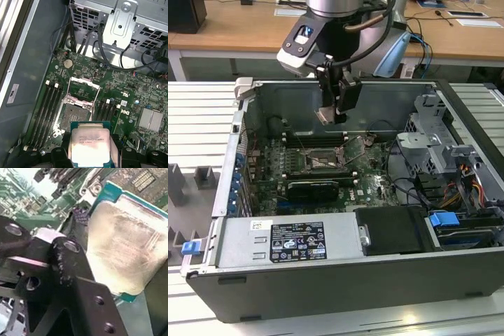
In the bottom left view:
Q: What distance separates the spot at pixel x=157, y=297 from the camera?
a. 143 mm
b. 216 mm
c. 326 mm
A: a
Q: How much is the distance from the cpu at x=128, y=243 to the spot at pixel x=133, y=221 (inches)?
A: 0.4 in
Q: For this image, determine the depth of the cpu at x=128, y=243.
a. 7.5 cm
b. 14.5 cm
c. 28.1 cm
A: b
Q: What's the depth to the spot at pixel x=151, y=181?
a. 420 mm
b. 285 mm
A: b
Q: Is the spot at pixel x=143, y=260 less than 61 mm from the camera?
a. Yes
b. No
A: b
